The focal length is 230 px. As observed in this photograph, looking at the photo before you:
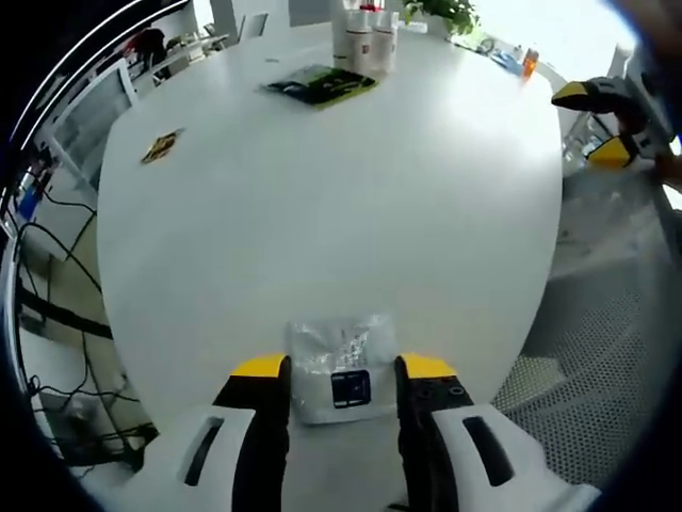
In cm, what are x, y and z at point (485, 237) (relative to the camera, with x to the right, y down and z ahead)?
(11.0, -1.5, 15.4)

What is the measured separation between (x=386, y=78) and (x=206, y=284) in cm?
36.3

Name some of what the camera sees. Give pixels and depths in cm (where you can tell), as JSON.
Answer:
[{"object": "small yellow packet", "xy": [159, 146]}, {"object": "green-black flat packet", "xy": [320, 83], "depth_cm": 24.5}, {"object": "white table", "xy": [352, 214], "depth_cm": 16.0}, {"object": "clear plastic sachet", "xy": [343, 371]}]

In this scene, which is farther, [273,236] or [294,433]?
[273,236]

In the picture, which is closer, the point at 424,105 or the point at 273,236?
the point at 273,236

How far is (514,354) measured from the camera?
11.7 centimetres

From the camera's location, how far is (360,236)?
153mm

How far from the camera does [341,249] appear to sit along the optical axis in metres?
0.149

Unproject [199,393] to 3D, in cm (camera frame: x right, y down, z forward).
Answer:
(-9.7, 9.2, 10.7)

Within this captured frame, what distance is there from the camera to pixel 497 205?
16.7cm

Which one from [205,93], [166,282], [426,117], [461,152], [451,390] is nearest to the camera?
[451,390]

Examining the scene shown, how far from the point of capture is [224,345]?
12.2 centimetres

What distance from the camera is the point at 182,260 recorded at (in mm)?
145

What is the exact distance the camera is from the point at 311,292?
137 millimetres

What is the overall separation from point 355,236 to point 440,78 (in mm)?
380

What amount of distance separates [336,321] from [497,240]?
0.139 meters

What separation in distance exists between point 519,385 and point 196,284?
0.249 meters

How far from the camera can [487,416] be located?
0.157 ft
